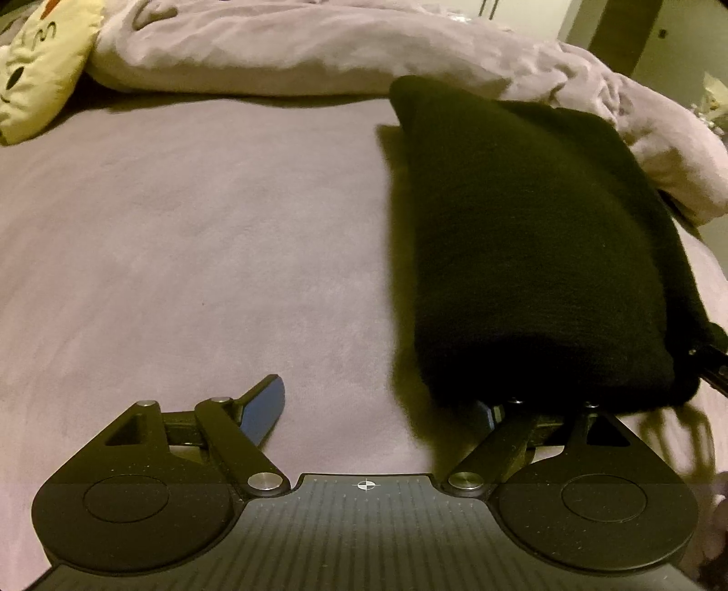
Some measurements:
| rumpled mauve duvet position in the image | (319,50) |
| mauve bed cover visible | Yes. |
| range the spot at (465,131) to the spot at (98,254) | 0.248 meters. |
